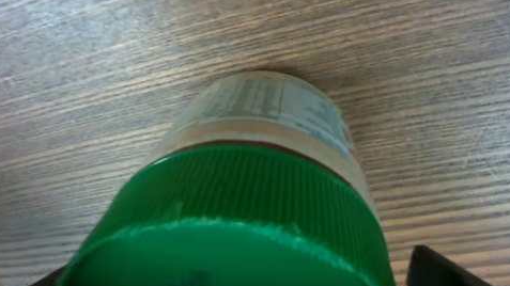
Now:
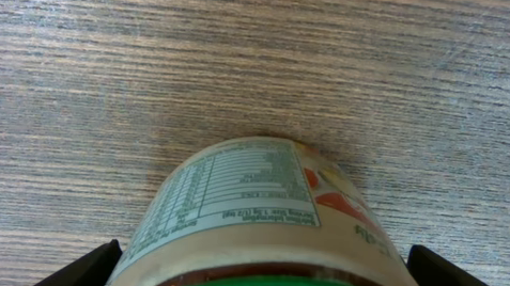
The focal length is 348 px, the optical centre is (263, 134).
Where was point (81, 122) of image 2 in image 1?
[148, 20]
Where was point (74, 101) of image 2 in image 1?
[137, 4]
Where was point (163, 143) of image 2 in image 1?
[215, 16]
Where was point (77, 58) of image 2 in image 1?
out of view
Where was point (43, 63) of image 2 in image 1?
out of view
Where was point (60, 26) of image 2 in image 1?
out of view
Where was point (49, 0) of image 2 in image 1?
out of view
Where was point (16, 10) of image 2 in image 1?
out of view
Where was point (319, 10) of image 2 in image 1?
out of view
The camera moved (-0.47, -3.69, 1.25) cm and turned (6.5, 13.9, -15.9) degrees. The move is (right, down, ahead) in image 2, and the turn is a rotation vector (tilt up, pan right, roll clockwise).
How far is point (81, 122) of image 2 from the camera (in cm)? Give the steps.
Match in image 1: (148, 20)
Lens distortion: small
Without the rotation = (148, 20) rotated by (-6.5, -13.9, 15.9) degrees = (86, 12)
Disparity in y = 12 - 122 = -110 px
Pixels from centre = 12 - 134 = -122 px
Depth = (focal length * move down - pixels from centre * move ahead) / disparity = (348 * (-3.69) - (-122) * 1.25) / (-110) = (-1284.12 - (-152.5)) / (-110) = -1131.62 / (-110) = 10.3 cm
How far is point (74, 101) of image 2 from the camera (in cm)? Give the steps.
Match in image 1: (137, 4)
Lens distortion: small
Without the rotation = (137, 4) rotated by (-6.5, -13.9, 15.9) degrees = (80, -8)
Disparity in y = -8 - 101 = -109 px
Pixels from centre = -8 - 134 = -142 px
Depth = (focal length * move down - pixels from centre * move ahead) / disparity = (348 * (-3.69) - (-142) * 1.25) / (-109) = (-1284.12 - (-177.5)) / (-109) = -1106.62 / (-109) = 10.2 cm
